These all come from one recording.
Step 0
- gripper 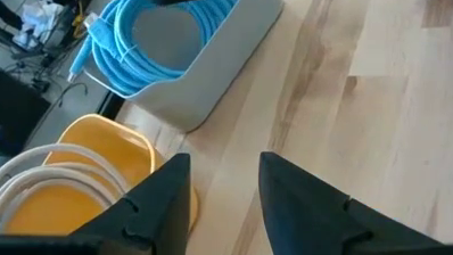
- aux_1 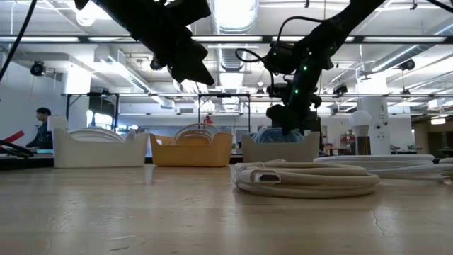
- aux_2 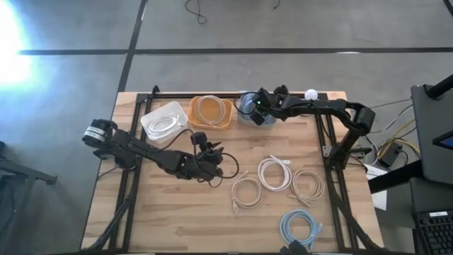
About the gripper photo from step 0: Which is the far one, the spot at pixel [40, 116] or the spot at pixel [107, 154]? spot at pixel [40, 116]
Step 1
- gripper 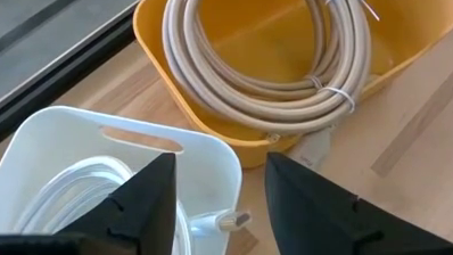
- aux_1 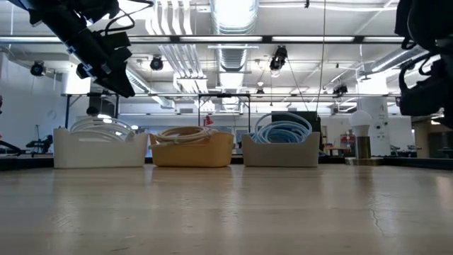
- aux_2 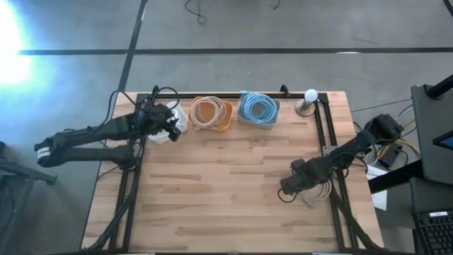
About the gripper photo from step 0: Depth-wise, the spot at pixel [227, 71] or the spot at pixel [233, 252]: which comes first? spot at pixel [233, 252]
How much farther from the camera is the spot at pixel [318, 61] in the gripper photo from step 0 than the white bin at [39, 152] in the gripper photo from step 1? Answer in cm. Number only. 10.6
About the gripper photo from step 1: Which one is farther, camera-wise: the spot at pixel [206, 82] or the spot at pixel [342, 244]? spot at pixel [206, 82]
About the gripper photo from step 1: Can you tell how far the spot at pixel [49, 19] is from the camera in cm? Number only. 155.2
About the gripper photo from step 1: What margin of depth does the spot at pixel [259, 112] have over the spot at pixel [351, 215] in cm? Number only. 15.3
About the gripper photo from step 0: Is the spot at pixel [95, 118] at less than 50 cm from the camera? Yep
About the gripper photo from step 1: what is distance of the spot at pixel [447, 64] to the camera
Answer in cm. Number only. 32.7
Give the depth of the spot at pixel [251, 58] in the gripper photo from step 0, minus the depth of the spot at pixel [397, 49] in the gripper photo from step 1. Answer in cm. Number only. 6.2
